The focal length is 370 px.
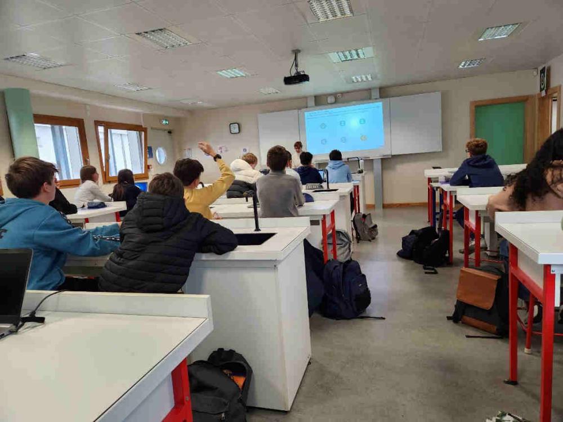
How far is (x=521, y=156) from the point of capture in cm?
745

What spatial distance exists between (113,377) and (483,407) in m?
1.64

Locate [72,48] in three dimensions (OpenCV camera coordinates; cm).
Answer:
(-236, -184, 414)

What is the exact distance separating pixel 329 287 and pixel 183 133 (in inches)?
311

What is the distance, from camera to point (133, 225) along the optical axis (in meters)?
1.47

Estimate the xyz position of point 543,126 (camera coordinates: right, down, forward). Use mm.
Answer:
(4974, -1601, 6949)

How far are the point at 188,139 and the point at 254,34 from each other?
19.2ft

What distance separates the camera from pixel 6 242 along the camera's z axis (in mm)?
1379

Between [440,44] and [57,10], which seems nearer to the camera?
[57,10]

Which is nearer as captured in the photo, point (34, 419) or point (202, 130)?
point (34, 419)

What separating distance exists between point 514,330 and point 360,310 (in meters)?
1.08

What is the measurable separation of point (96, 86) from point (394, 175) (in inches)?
239

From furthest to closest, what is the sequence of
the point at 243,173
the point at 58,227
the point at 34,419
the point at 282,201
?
the point at 243,173
the point at 282,201
the point at 58,227
the point at 34,419

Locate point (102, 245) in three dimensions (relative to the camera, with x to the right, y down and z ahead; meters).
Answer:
(-0.77, 0.15, 1.57)

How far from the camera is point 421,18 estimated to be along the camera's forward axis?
12.9 feet

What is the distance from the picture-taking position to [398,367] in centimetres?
201

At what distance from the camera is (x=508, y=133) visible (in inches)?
292

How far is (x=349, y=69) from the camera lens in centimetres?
606

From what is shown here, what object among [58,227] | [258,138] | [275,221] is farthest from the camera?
[258,138]

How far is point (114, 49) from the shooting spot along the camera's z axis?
4.27m

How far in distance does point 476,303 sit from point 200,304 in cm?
201

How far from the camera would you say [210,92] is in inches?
280

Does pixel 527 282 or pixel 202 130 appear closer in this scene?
pixel 527 282
